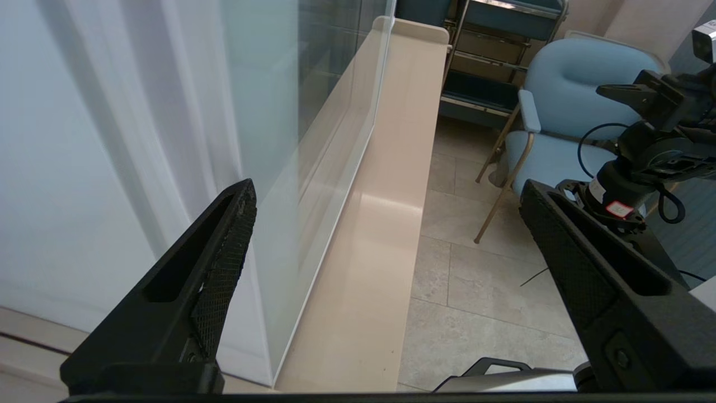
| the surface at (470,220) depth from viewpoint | 70.2 inches. |
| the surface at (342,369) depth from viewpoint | 12.0 inches. |
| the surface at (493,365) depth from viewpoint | 42.6 inches. |
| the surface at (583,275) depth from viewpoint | 3.7 inches. |
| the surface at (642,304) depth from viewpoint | 3.0 inches. |
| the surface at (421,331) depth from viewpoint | 52.3 inches. |
